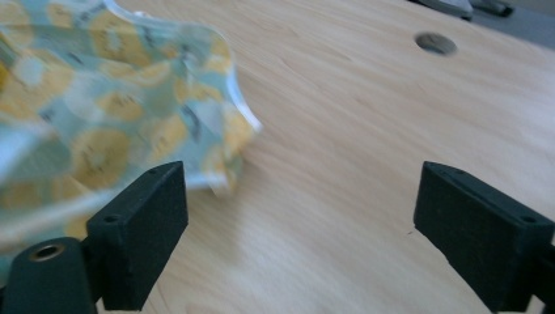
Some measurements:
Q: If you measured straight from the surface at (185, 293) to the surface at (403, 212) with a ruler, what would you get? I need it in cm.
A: 15.6 cm
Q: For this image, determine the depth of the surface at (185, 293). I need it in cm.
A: 16.7 cm
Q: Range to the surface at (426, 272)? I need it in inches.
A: 7.1 in
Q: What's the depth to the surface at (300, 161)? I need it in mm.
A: 228 mm
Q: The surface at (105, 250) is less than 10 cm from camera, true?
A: yes
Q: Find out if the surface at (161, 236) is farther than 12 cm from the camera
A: no
